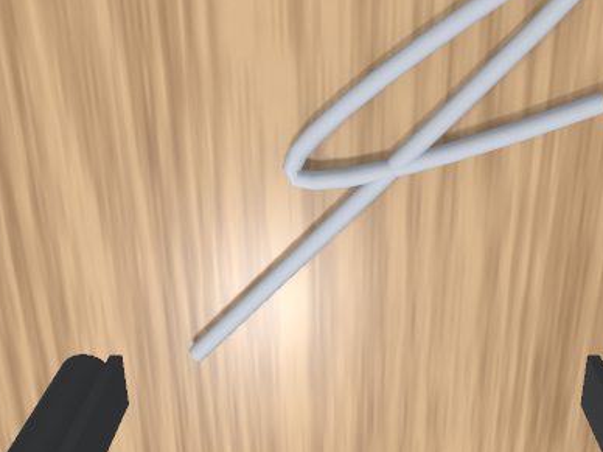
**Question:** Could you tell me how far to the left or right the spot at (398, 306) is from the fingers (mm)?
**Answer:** 17 millimetres to the right.

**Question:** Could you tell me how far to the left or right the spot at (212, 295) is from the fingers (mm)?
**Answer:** 53 millimetres to the left.

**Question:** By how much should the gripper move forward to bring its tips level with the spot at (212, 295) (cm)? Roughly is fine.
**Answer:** Around 12 centimetres.

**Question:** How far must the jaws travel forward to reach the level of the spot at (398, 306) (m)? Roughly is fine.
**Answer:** Around 0.12 metres.

